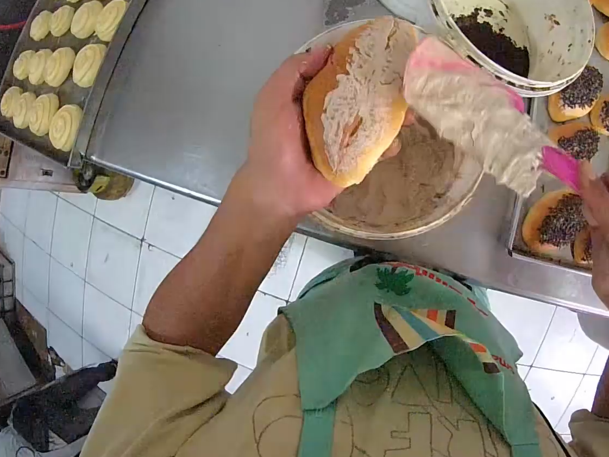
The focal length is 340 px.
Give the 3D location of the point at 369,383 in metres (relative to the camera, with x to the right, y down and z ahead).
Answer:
(0.048, 0.121, 0.236)

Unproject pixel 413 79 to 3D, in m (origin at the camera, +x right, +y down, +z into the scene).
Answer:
(0.066, -0.091, 0.182)

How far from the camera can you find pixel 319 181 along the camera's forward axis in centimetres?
24.4

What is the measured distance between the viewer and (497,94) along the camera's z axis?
175 millimetres

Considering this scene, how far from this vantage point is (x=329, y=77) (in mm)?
207

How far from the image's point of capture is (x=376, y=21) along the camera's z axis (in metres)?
0.206

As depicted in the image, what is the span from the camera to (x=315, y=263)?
1.414 m

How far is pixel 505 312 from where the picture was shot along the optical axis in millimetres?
1182

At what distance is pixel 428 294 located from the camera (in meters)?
0.333

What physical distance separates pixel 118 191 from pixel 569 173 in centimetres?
172.9

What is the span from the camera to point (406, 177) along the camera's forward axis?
0.394 m

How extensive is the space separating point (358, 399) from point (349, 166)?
0.551 ft

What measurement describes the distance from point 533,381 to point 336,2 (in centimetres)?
172.8

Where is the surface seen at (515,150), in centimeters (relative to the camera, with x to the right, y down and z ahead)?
(13.2, -4.8, 17.6)

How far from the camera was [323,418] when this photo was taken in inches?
7.82
